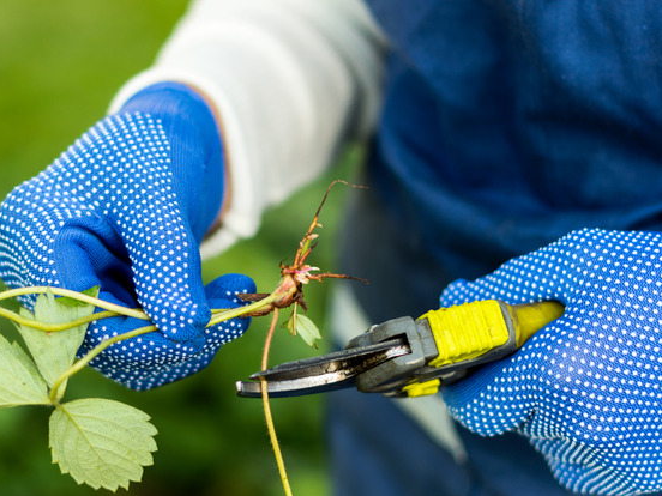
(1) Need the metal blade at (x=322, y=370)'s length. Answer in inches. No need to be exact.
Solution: Roughly 3 in at its longest.
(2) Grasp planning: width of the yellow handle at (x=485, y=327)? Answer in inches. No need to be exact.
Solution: Probably around 1 in.
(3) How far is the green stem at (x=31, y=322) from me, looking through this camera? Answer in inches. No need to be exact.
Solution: Depth: 19 in.
